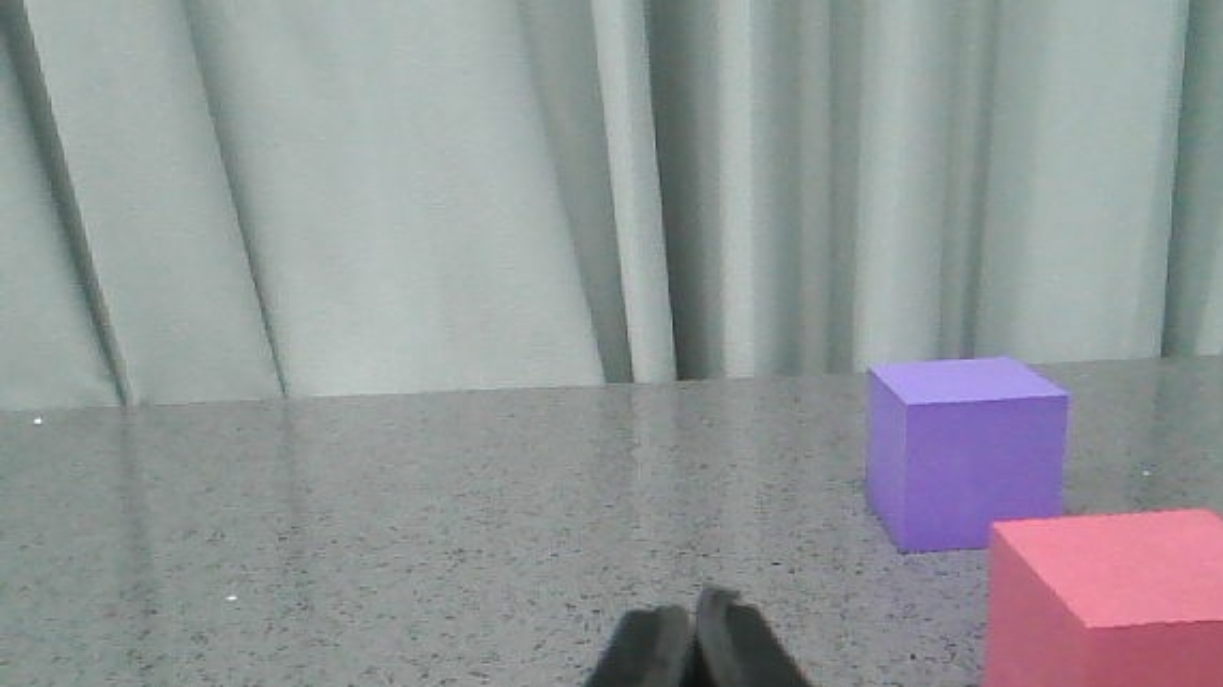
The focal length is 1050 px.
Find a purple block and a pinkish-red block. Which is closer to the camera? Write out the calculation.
Purple block: pixel (964, 435), depth ≈ 38.8 cm
Pinkish-red block: pixel (1168, 662), depth ≈ 22.8 cm
Depths: 22.8 < 38.8
Closer to the camera: pinkish-red block
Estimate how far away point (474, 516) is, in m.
0.456
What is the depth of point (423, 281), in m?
0.640
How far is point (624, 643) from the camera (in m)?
0.107
